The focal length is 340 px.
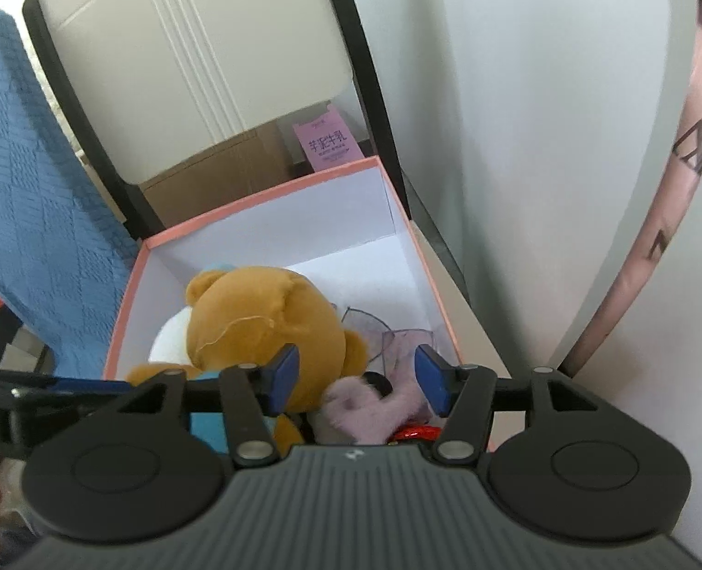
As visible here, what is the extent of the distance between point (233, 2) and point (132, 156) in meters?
0.19

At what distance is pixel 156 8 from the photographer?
0.638 feet

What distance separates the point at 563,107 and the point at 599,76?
51 mm

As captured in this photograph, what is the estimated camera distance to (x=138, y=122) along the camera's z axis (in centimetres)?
27.1

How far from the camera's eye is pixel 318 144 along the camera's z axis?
0.92 meters

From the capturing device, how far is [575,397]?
7.1 cm

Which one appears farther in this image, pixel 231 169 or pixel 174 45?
pixel 231 169

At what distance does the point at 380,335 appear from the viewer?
1.078ft

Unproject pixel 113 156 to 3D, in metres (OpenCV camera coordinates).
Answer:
(-0.256, -0.134, 0.285)

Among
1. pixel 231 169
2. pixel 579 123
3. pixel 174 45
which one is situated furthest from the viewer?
pixel 231 169

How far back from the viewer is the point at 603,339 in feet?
0.73

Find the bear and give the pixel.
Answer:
(259, 326)

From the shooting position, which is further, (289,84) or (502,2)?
(289,84)

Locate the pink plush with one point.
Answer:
(369, 409)

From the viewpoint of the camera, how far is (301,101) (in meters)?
0.30

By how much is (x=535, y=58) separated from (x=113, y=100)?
0.38m

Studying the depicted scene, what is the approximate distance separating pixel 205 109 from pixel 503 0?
28.5cm

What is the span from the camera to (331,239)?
0.39 metres

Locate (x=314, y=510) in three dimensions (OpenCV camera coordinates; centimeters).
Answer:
(-0.6, 3.4, 4.4)

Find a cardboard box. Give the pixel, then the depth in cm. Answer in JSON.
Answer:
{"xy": [213, 179], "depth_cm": 69.1}
